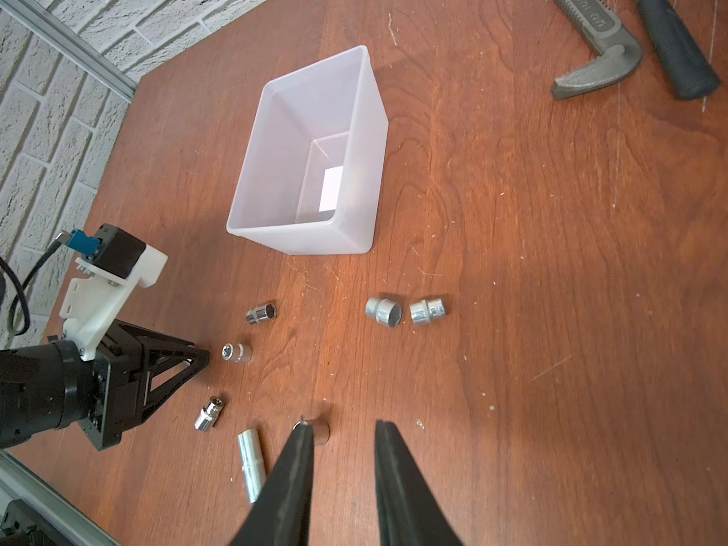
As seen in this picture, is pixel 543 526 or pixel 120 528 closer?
pixel 543 526

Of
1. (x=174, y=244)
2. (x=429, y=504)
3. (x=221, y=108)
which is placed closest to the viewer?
(x=429, y=504)

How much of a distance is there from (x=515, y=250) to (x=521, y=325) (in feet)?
0.159

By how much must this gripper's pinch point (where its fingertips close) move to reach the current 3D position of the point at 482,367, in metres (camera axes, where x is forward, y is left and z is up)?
(0.109, -0.082, -0.008)

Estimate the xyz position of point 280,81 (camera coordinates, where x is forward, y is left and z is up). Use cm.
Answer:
(27.8, 7.8, 16.6)

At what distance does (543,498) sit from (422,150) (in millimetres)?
241

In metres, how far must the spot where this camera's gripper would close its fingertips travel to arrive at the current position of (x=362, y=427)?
0.140

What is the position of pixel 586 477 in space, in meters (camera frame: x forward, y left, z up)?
(0.171, -0.117, -0.101)

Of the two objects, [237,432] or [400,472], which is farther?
[237,432]

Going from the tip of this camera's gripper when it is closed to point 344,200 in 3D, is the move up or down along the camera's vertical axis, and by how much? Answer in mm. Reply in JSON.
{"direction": "up", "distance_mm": 96}

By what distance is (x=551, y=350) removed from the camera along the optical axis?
192 mm

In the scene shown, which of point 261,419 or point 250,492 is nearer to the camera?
point 250,492

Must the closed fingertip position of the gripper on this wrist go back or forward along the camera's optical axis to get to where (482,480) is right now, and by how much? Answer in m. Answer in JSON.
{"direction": "forward", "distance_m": 0.092}

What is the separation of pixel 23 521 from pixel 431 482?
1.702 ft

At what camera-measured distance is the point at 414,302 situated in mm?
236

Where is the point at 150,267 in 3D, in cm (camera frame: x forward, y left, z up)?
(23.6, 17.2, 0.4)

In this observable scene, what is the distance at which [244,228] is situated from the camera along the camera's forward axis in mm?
257

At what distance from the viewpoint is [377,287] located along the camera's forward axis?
253 mm

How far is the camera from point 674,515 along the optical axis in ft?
0.510

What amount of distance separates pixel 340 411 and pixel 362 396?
0.021 metres

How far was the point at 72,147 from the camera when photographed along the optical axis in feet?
2.089

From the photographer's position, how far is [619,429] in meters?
0.171

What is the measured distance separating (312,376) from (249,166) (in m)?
0.179

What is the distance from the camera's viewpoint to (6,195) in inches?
21.58

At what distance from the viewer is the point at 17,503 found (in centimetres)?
37.3

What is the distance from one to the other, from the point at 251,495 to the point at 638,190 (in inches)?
12.90

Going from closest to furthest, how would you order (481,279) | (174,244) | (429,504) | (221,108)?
(429,504) < (481,279) < (174,244) < (221,108)
